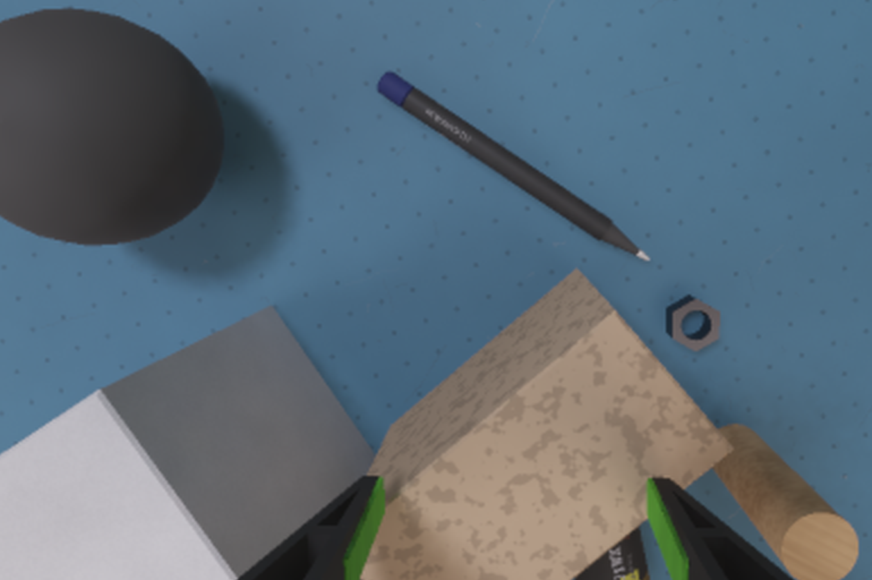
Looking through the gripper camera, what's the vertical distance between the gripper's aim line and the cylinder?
down by 1.7 cm
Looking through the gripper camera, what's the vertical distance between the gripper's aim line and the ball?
up by 8.6 cm
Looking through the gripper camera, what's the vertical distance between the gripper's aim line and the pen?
up by 7.8 cm
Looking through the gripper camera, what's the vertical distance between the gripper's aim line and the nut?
up by 2.2 cm
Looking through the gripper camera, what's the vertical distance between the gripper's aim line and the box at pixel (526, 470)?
up by 0.5 cm
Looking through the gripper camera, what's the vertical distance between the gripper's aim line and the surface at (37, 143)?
up by 8.1 cm
